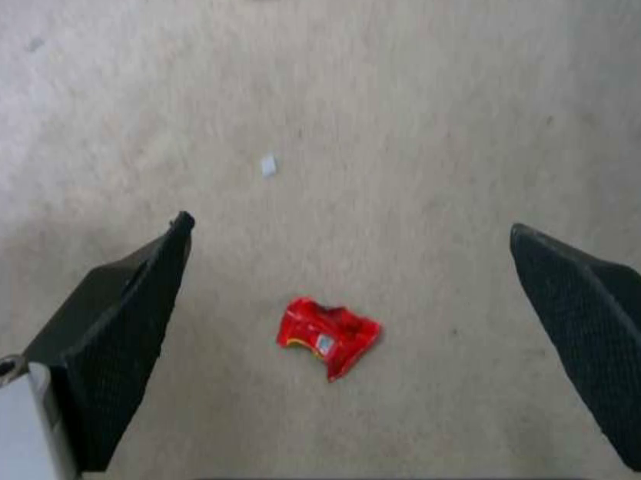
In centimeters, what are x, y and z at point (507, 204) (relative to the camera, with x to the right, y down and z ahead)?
(18.3, -2.6, 36.6)

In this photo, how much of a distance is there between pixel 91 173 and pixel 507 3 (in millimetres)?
540

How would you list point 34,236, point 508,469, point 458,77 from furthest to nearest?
point 458,77 > point 34,236 > point 508,469

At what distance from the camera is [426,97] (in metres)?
0.439

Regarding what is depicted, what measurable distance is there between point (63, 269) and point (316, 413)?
24.0 cm

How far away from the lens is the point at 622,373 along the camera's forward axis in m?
0.078

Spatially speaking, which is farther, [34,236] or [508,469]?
[34,236]

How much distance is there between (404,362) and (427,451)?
0.053 m

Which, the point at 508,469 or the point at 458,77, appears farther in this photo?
the point at 458,77

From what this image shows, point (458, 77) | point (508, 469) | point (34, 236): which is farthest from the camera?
point (458, 77)

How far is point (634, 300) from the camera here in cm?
8.1

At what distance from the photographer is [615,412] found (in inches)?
3.20

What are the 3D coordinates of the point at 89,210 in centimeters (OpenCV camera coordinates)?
(-21.9, -2.1, 35.9)

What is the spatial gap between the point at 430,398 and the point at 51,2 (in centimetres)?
60.3

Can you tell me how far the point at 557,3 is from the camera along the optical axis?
1.662 feet

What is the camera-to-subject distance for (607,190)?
36.7 centimetres

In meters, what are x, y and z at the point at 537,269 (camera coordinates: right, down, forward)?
(0.062, 0.006, 0.107)

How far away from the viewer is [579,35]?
1.551ft

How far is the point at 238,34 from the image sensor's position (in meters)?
0.514

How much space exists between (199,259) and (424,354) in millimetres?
213

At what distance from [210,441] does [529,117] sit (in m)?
0.405

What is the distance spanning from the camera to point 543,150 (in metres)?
0.394

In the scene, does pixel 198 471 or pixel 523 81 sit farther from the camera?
pixel 523 81
